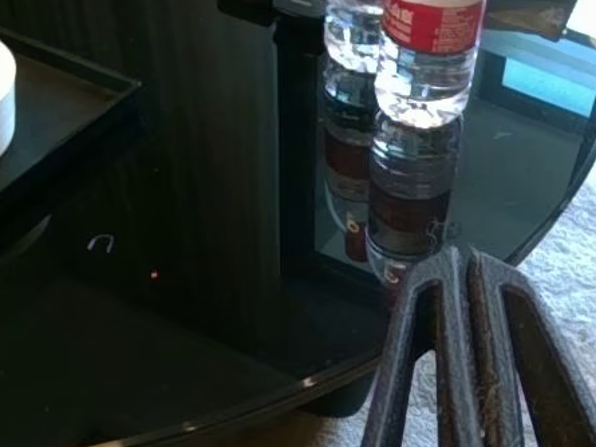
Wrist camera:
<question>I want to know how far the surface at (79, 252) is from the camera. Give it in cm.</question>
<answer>Depth: 51.1 cm.</answer>
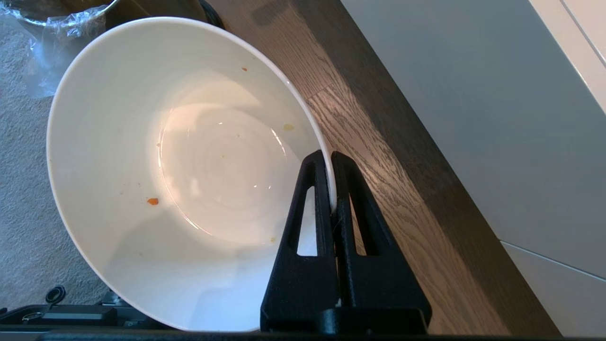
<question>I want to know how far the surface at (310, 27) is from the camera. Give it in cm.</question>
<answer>Depth: 64.7 cm.</answer>
